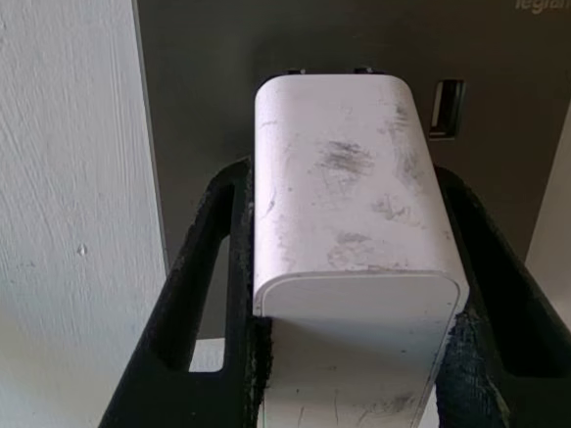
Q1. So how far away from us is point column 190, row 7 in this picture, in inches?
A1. 5 inches

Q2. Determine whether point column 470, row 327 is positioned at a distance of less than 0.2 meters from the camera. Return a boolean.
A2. true

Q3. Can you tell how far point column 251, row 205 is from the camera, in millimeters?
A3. 115 millimeters

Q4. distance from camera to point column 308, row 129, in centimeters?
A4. 11 centimeters

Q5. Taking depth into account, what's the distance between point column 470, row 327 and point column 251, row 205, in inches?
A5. 2 inches

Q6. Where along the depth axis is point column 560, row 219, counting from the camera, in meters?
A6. 0.16 meters

